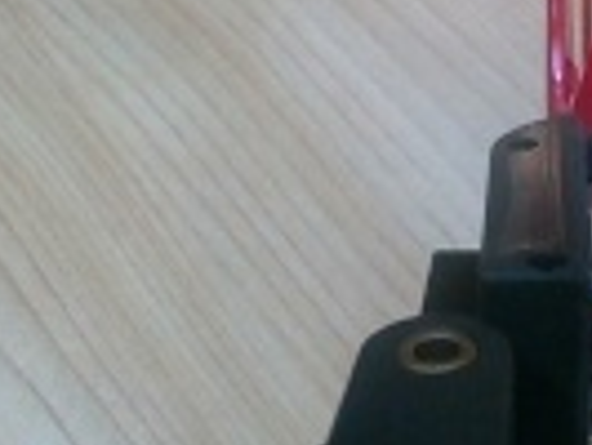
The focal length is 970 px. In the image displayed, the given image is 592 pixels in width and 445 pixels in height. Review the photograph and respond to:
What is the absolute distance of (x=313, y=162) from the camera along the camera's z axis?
22.2 cm

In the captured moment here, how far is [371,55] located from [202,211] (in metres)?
0.054

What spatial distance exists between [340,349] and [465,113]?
6.3 cm

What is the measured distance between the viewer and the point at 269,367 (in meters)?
0.203

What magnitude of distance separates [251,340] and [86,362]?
0.032 m

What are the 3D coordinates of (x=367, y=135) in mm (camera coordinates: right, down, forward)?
(17, -20, 223)

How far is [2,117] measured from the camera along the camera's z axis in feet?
0.774

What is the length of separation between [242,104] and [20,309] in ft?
0.207

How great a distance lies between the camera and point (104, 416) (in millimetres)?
203

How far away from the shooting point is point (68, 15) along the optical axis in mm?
247

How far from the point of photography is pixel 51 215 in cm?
22.4

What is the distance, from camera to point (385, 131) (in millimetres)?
224

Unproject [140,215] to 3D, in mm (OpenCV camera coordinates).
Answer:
(-32, -2, 221)

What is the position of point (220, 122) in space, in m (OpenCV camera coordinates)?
(-0.016, -0.023, 0.229)

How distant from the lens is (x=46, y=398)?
0.675ft

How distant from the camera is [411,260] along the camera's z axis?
20.9 cm

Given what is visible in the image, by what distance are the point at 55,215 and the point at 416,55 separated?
87mm
